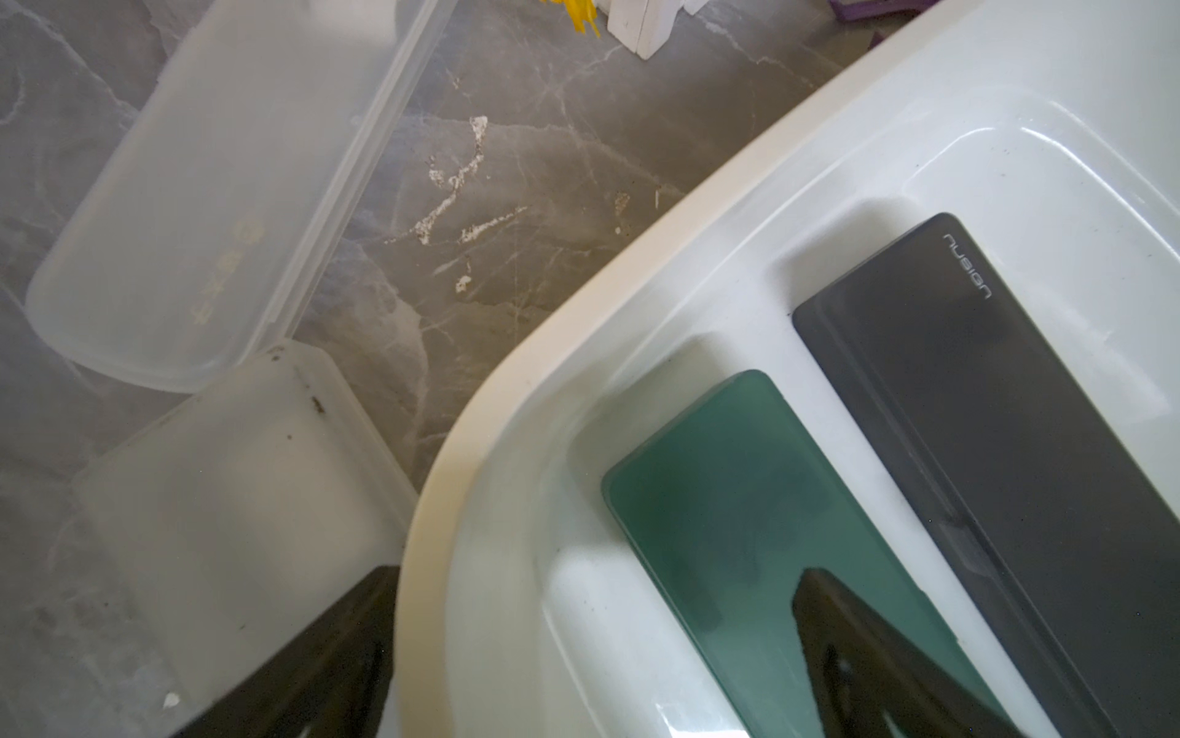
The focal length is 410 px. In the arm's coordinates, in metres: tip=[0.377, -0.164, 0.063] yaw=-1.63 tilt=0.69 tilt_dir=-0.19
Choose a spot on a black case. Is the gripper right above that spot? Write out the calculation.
Black case: pixel (1051, 524)
Spot straight below the gripper: (577, 541)
Gap right in the image ~ 0.165 m
Gap up in the image ~ 0.005 m
Image right, in the arm's axes = (cos(yaw), sin(yaw)) = (cos(-1.63), sin(-1.63)) = (-0.059, -0.998)
Image up, in the arm's axes = (-sin(yaw), cos(yaw)) = (0.998, -0.059)
Move = gap right * image right + gap up * image up = 0.165 * (-0.059, -0.998) + 0.005 * (0.998, -0.059) = (-0.005, -0.165) m
New position = tip + move = (0.377, -0.164) + (-0.005, -0.165) = (0.372, -0.329) m
Distance to move = sqrt((-0.005)**2 + (-0.165)**2) = 0.165 m
Lined up (within 0.02 m)? 0.165 >= 0.02, so no
